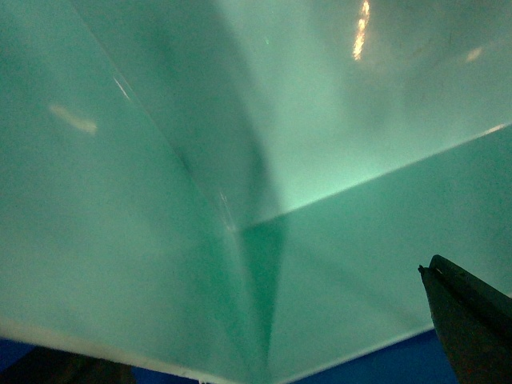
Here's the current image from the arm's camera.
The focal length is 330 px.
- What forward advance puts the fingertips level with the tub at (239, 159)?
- 4.2 inches.
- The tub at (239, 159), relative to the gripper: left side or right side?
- Left.
